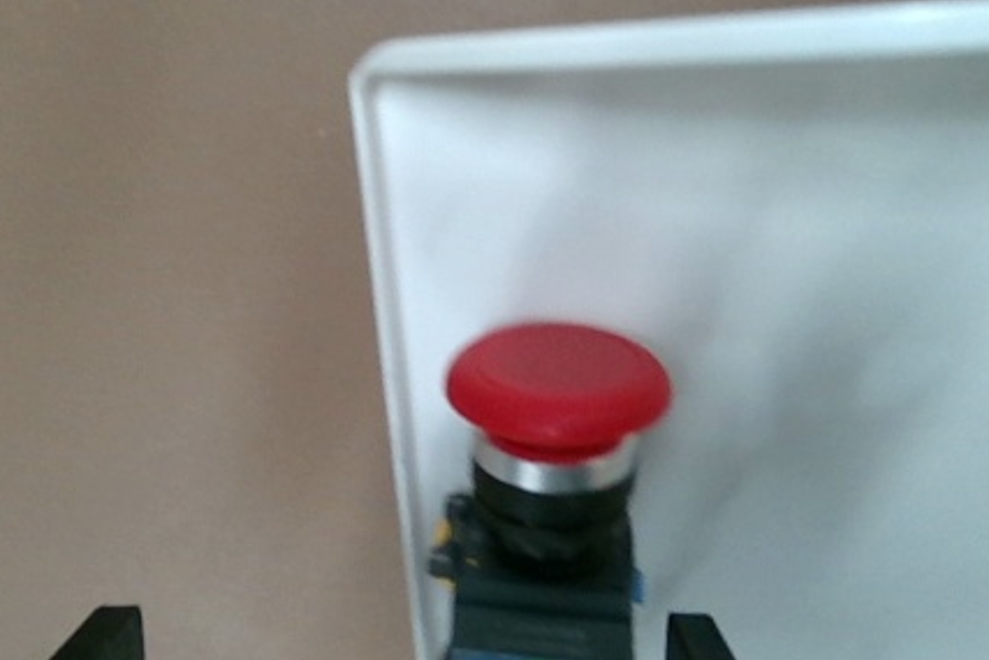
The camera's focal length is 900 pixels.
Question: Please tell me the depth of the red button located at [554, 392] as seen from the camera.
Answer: 15.0 centimetres.

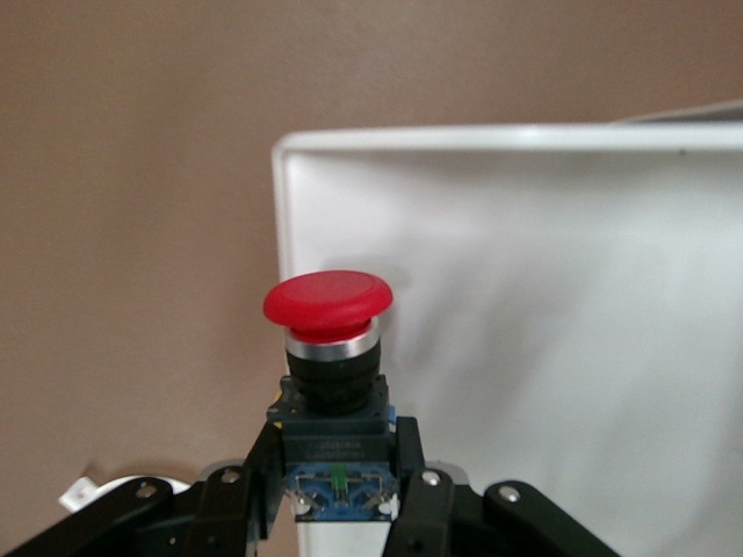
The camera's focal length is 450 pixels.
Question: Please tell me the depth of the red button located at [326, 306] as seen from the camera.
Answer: 12.6 centimetres.

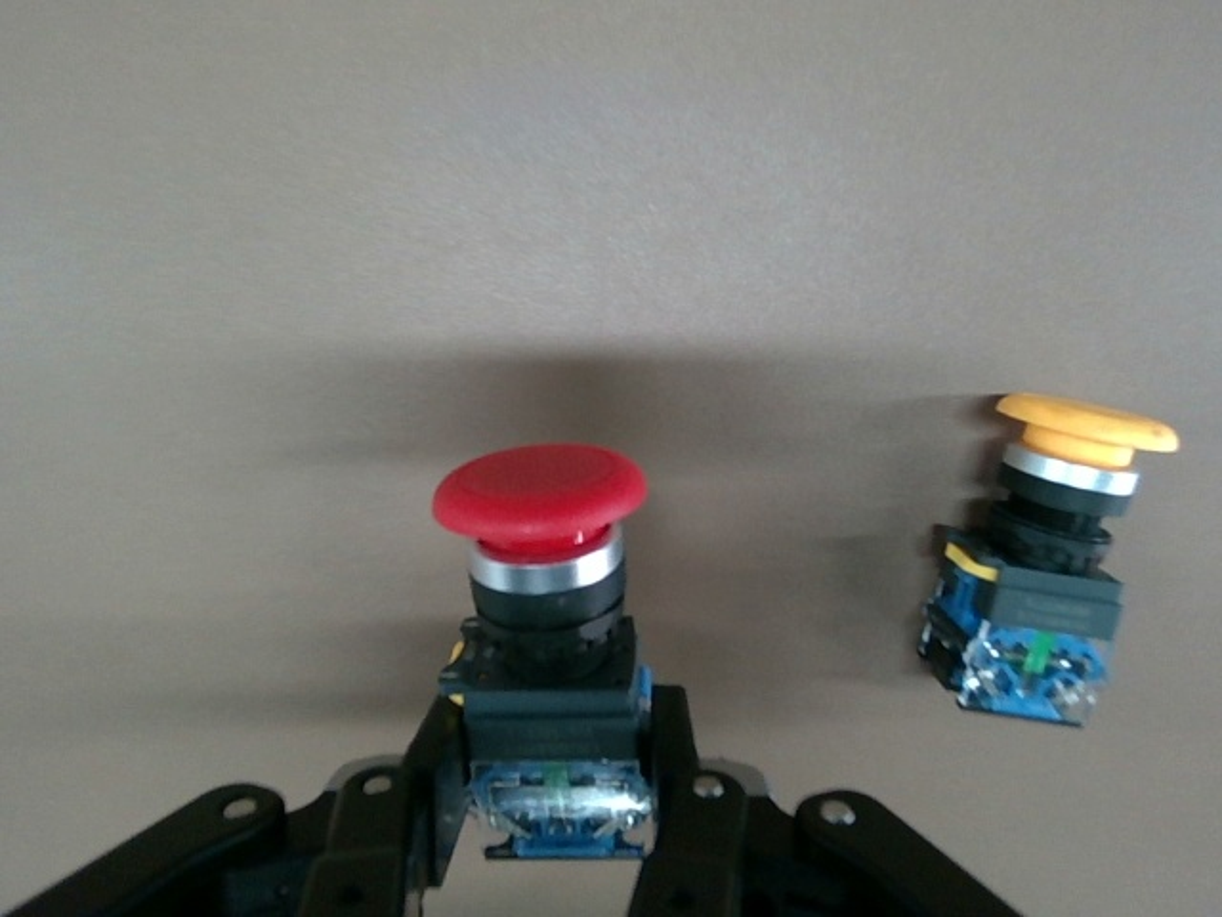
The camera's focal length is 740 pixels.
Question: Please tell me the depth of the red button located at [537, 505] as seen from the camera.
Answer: 12.7 centimetres.

